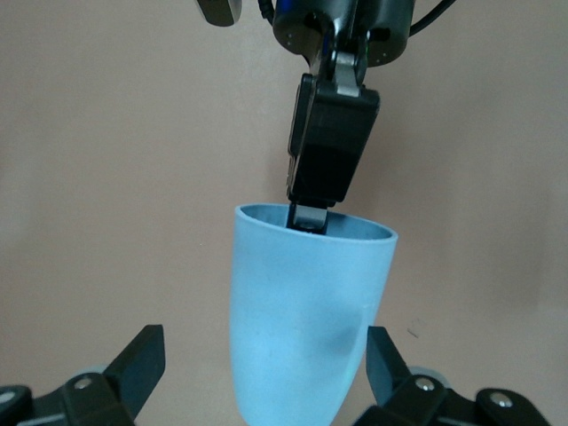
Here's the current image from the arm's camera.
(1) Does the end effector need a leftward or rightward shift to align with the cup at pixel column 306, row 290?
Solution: right
